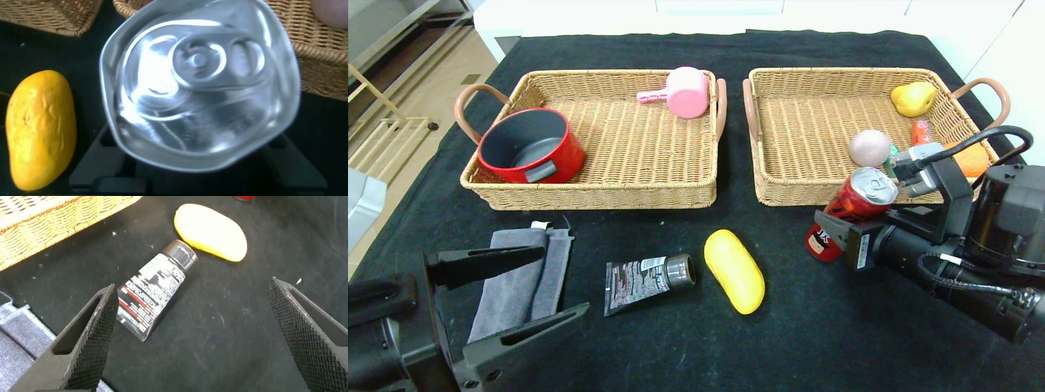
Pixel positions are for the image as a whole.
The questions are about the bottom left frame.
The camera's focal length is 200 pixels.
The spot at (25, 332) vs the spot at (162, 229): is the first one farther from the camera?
No.
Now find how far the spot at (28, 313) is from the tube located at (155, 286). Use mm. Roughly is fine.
149
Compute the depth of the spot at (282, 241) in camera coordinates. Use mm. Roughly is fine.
376
